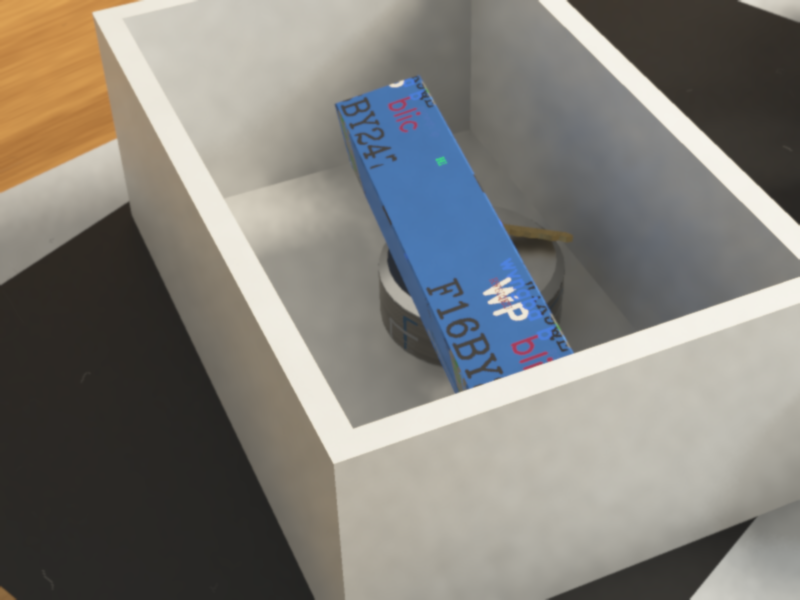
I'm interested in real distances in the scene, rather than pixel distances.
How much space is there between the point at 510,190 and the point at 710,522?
0.764ft

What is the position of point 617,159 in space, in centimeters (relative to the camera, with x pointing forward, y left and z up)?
(61.5, -9.6, 6.2)

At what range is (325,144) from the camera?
733 millimetres

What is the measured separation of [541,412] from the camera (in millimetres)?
466

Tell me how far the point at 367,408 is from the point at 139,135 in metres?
0.157

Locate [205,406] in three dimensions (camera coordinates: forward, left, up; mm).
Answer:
(622, 87, -47)

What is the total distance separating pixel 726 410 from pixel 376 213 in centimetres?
19.4

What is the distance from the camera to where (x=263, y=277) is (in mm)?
504

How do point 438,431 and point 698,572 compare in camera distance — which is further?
point 698,572

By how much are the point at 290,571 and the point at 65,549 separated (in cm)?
9.3

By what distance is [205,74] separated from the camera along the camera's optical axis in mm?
675

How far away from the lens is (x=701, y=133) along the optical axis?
0.562 metres

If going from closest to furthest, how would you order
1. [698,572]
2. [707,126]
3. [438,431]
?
1. [438,431]
2. [698,572]
3. [707,126]

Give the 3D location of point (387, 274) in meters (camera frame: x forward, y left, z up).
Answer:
(0.629, 0.006, 0.011)

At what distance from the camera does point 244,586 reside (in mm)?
550

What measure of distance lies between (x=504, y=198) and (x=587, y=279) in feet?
0.241

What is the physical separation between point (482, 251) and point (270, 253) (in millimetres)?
162

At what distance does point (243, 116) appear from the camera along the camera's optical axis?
70.0 cm

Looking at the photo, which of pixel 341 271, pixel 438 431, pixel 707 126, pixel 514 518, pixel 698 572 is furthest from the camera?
pixel 707 126

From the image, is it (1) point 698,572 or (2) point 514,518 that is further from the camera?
(1) point 698,572

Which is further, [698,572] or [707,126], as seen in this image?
[707,126]

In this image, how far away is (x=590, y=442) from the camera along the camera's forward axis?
48.9 cm

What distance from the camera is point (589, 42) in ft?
2.015
